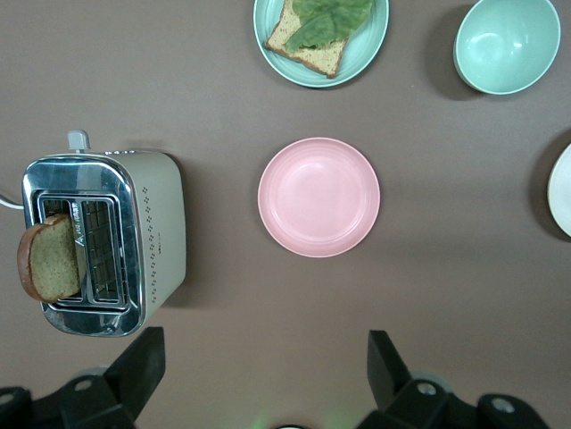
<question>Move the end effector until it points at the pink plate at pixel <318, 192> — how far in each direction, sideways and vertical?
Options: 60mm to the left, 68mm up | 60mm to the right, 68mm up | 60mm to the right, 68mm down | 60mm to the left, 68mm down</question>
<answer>60mm to the right, 68mm up</answer>
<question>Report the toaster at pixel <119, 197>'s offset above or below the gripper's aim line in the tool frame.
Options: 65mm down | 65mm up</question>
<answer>65mm up</answer>
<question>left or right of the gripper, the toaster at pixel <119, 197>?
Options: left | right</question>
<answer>left</answer>
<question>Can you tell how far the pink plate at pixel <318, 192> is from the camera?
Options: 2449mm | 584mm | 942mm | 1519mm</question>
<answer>584mm</answer>
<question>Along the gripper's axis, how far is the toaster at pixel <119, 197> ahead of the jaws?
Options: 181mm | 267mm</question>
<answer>267mm</answer>
